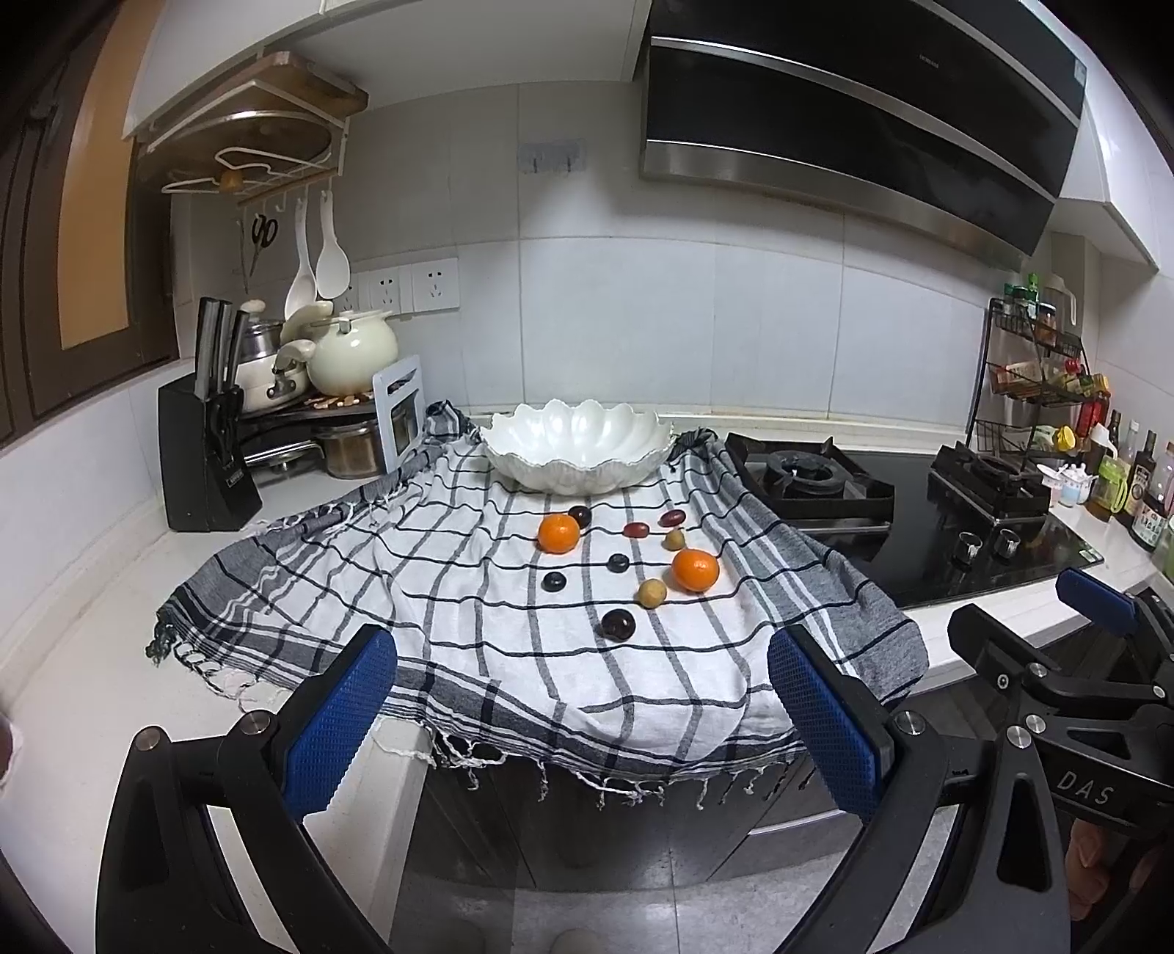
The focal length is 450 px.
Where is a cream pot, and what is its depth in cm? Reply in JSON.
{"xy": [344, 349], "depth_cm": 59.2}
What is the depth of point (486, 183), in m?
0.615
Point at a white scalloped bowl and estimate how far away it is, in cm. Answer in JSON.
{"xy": [585, 448], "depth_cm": 74.0}
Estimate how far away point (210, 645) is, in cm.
31.7
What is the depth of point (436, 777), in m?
0.313
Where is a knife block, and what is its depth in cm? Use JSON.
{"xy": [210, 492], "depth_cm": 48.2}
